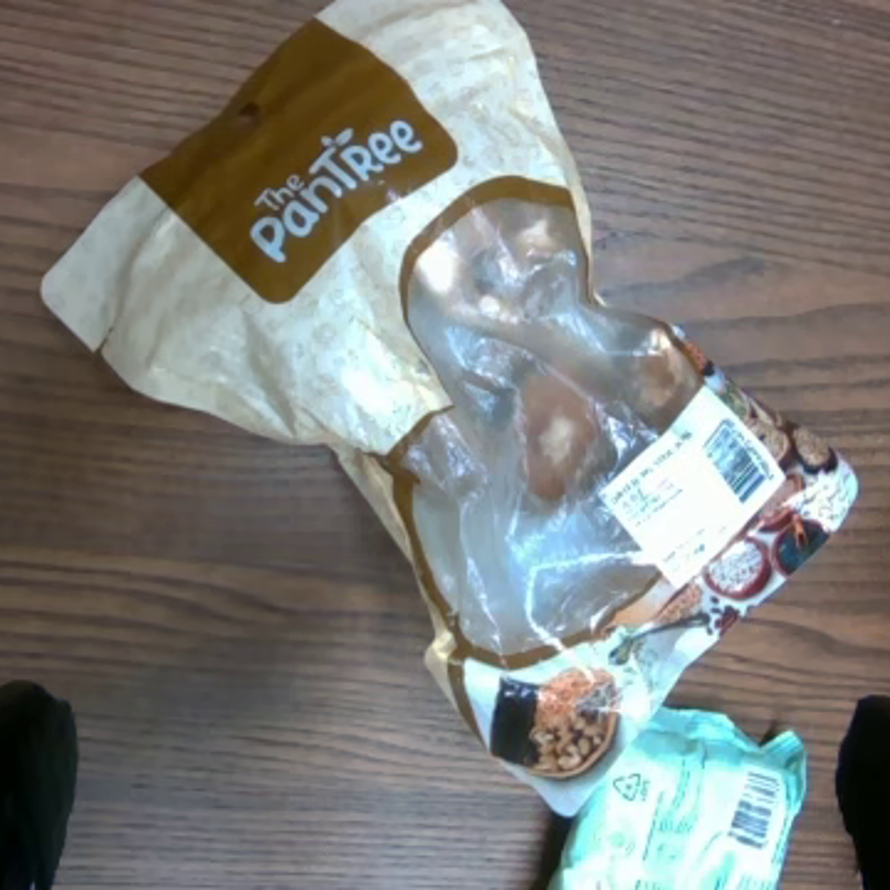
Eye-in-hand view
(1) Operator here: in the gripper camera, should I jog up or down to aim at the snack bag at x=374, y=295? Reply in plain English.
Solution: In the wrist camera frame, the gripper points at the snack bag by going up.
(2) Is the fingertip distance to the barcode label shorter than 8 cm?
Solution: no
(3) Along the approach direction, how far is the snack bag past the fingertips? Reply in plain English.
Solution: The approach depth from the fingertips to the snack bag is about 13.1 cm.
